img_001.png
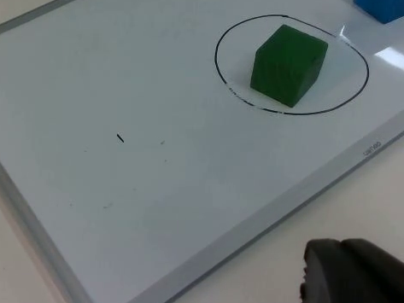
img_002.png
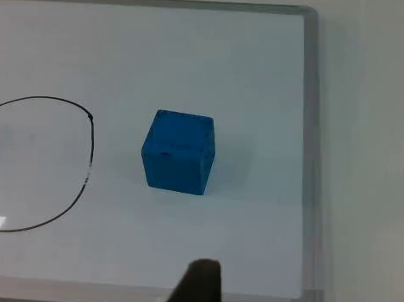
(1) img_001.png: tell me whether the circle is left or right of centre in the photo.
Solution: right
